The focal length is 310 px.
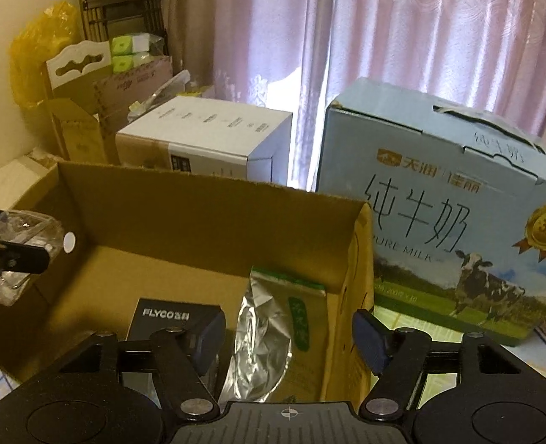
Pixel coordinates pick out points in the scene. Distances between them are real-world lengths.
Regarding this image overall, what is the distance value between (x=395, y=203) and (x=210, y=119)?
0.229 metres

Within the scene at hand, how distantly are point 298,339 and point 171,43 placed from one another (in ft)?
5.629

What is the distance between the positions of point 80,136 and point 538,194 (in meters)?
1.199

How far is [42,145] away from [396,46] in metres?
1.623

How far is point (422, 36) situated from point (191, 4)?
1.077m

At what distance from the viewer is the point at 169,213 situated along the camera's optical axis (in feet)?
0.994

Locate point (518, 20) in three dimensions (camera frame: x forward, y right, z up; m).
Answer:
(0.626, 0.773, 0.674)

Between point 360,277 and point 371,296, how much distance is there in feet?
0.092

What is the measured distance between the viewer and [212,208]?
287 millimetres

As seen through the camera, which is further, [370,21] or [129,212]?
[370,21]

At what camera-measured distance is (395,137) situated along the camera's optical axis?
8.18 inches

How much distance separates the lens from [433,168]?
0.207 metres

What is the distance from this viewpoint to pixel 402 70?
38.92 inches

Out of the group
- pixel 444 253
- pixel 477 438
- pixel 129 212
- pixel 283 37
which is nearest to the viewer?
pixel 477 438

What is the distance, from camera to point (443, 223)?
0.228 meters

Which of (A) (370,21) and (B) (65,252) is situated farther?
(A) (370,21)

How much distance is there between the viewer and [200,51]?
1.375 meters

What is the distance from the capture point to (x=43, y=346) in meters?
0.254

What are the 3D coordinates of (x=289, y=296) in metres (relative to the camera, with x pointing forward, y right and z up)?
(0.290, 0.015, -0.070)

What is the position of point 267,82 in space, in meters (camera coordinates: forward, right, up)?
(1.290, -0.031, 0.610)

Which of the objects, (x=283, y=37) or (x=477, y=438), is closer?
(x=477, y=438)

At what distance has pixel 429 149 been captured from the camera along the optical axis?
20.0 centimetres

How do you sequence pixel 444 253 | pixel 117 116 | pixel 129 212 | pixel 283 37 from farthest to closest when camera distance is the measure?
pixel 283 37 > pixel 117 116 > pixel 129 212 > pixel 444 253
